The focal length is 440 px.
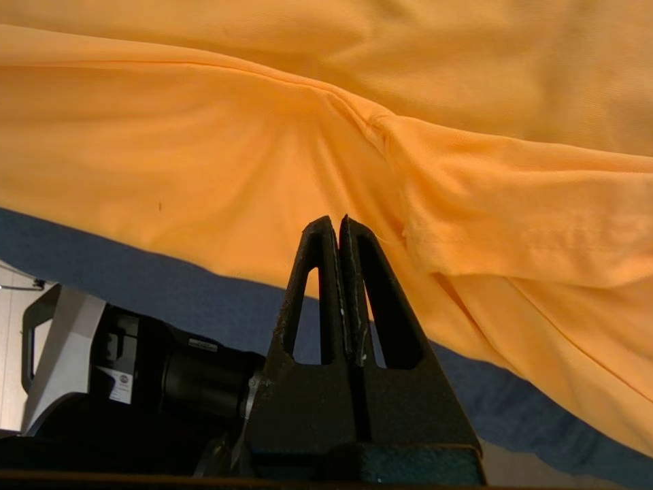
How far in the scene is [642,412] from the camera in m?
0.173

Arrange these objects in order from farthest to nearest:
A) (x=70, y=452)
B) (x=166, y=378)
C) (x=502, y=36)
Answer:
(x=166, y=378) → (x=70, y=452) → (x=502, y=36)

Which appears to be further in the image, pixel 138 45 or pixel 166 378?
pixel 166 378

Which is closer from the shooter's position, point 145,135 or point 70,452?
point 145,135

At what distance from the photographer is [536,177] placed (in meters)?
0.159

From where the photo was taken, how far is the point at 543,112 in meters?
0.162

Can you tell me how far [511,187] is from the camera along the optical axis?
16.0cm

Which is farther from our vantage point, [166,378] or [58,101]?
[166,378]

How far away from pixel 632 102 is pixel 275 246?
14.0cm

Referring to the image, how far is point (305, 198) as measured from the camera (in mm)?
186

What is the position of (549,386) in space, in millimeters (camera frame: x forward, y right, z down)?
(187, 92, 59)

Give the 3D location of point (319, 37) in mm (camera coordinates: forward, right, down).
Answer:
(167, -3, -79)

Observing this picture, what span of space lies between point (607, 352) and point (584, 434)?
67 mm

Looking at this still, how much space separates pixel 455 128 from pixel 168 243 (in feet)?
0.434

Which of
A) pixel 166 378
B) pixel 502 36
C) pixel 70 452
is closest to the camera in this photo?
pixel 502 36

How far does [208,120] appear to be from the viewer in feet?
0.605

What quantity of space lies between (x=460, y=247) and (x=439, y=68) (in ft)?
0.217

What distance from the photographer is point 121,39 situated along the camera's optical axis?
0.581 ft

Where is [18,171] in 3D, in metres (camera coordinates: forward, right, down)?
(0.203, -0.149, -0.036)

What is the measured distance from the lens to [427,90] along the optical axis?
6.55 inches

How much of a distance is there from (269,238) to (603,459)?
20.0 cm

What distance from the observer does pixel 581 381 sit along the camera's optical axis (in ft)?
0.579

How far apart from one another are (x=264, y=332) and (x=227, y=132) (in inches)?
4.36
